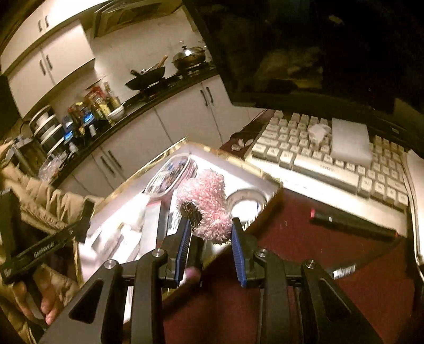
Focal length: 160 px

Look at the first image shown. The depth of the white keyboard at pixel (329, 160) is 186 millimeters.
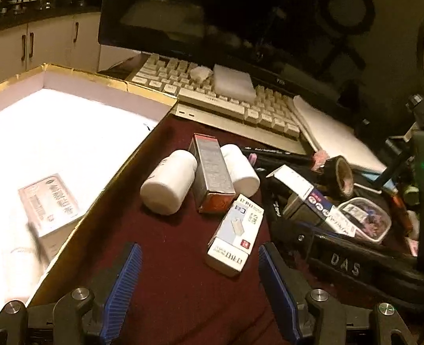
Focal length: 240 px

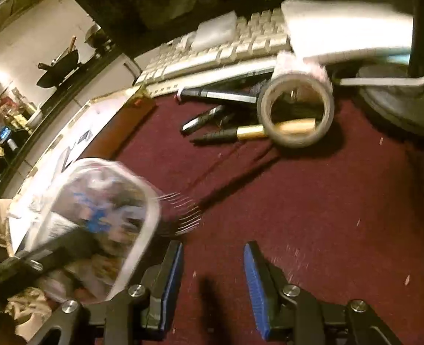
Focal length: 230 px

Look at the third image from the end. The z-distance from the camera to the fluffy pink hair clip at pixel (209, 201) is 114 millimeters.
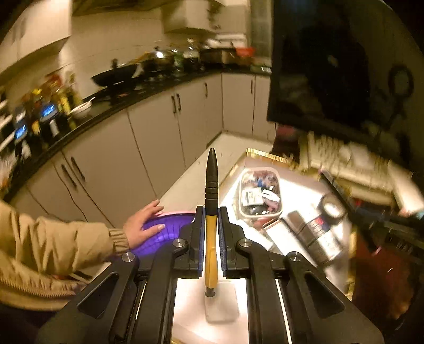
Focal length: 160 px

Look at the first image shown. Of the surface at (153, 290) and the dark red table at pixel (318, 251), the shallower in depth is the surface at (153, 290).
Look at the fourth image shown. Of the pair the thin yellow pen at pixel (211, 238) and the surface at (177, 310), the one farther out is the surface at (177, 310).
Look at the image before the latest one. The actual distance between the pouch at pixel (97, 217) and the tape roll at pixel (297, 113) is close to 162 millimeters.
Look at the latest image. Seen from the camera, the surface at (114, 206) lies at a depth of 781 millimeters.
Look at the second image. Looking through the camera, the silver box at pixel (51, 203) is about 125 millimeters away.
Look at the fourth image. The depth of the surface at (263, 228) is 196 millimeters.
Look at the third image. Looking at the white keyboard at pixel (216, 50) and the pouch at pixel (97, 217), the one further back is the white keyboard.
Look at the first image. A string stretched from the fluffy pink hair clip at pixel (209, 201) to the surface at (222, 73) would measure 302 millimeters.
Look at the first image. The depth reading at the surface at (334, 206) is 165 millimeters.
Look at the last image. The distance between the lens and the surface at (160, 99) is 875 millimeters.
